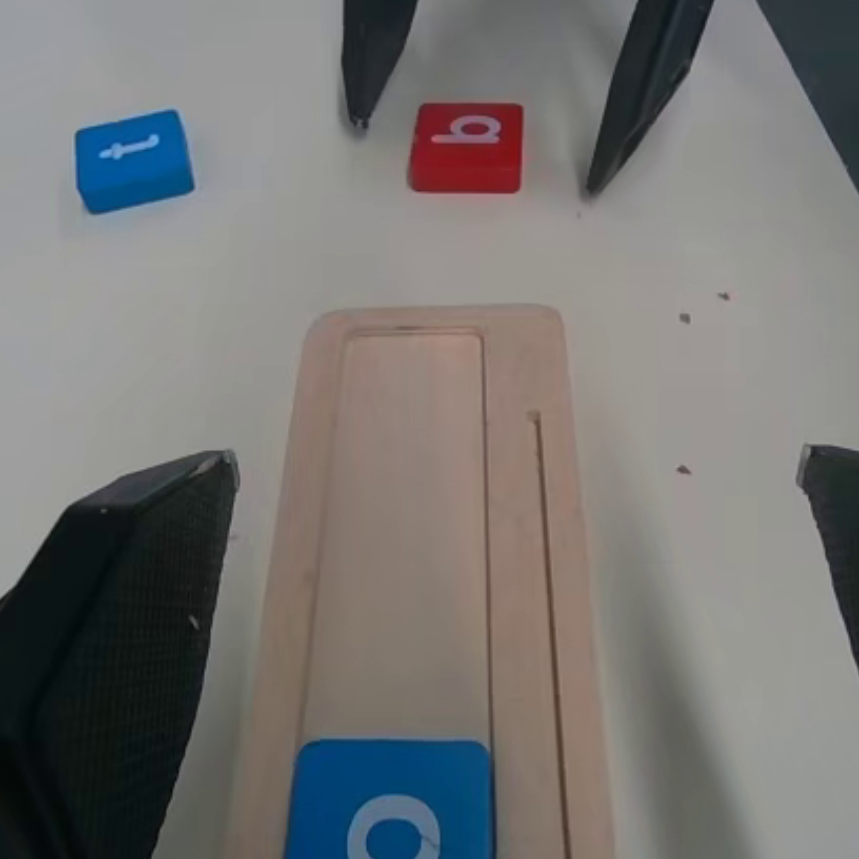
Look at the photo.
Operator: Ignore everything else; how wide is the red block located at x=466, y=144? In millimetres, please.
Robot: 30 mm
